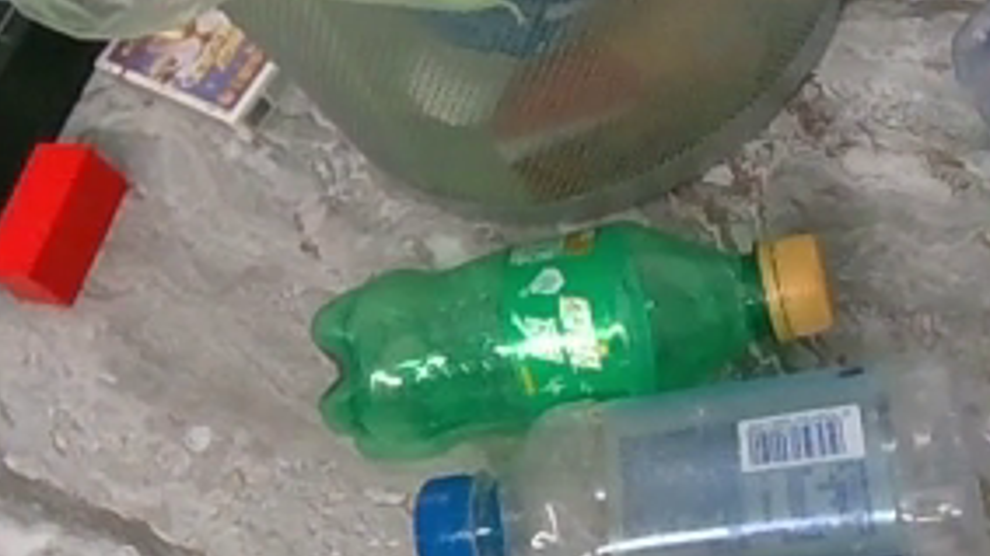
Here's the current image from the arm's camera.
Question: A rangefinder aimed at the blue-capped bottle at pixel (792, 487) accidentally measured the red block at pixel (40, 253) instead. Is the resulting reading for the blue-capped bottle at pixel (792, 487) too high or too low?
A: too low B: too high
Answer: B

Question: Which direction should the red block at pixel (40, 253) be pushed, toward the camera or away from the camera, so it ends up the same distance from the lens as the blue-capped bottle at pixel (792, 487)?
A: away from the camera B: toward the camera
Answer: B

Question: After mirroring the image left-to-right, would the red block at pixel (40, 253) sit to the right or left of the blue-capped bottle at pixel (792, 487)?
A: left B: right
Answer: B

Question: If someone viewed this photo upside down, would the red block at pixel (40, 253) look higher than the blue-capped bottle at pixel (792, 487) to them?
A: yes B: no
Answer: B

Question: Suppose a half-photo thumbnail must exclude the blue-capped bottle at pixel (792, 487). Which half, left or right, should it show?
A: right B: left
Answer: B

